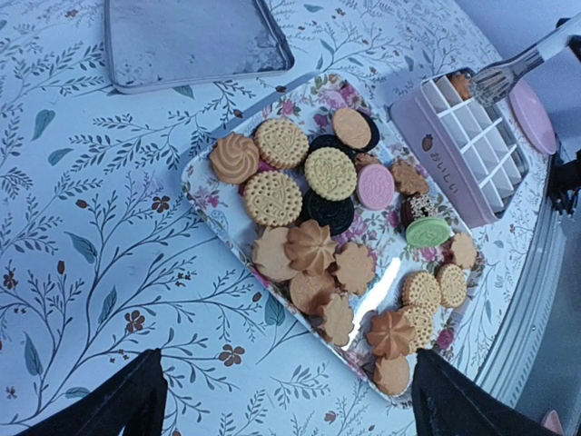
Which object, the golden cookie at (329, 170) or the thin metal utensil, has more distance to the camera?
the thin metal utensil
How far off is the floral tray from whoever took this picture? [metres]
approx. 0.237 m
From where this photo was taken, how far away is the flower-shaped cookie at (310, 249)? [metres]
approx. 0.228 m
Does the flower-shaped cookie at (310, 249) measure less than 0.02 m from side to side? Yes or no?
no
